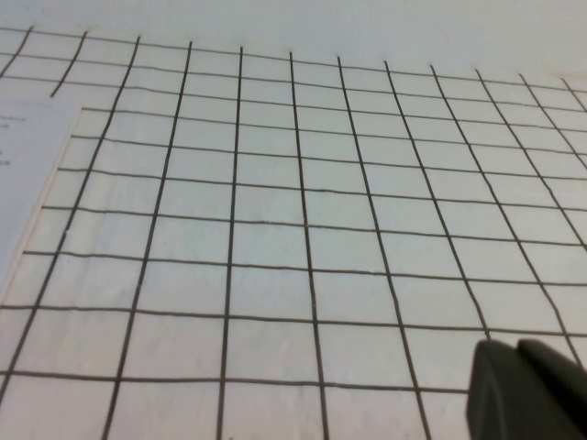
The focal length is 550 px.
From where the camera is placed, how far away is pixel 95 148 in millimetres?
396

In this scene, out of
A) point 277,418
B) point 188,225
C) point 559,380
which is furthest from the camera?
point 188,225

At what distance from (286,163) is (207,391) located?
0.198 m

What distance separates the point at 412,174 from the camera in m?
0.429

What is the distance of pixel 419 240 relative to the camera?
0.373 meters

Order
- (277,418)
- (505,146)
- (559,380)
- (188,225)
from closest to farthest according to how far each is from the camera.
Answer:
1. (559,380)
2. (277,418)
3. (188,225)
4. (505,146)

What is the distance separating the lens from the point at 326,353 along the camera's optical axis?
0.296 meters

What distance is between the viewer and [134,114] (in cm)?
43.4

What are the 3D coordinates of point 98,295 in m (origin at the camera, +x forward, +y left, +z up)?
(0.302, 0.104, -0.034)

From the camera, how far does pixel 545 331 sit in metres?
0.331

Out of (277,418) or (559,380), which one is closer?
(559,380)

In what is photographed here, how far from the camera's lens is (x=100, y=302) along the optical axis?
299 mm

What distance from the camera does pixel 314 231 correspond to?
36.5cm

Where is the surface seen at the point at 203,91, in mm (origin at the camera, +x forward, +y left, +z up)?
(473, 75, 120)

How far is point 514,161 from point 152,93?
0.994ft

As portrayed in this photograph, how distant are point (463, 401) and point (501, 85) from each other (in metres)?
0.381

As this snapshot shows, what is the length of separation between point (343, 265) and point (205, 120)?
0.177 meters

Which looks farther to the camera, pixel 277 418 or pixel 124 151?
pixel 124 151

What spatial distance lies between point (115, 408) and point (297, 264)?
0.134 m

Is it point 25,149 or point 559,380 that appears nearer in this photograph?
point 559,380

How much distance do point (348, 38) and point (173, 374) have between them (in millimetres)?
393

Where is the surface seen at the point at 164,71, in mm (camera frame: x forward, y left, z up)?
(487, 111, 139)

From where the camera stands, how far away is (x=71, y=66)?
47.1 cm
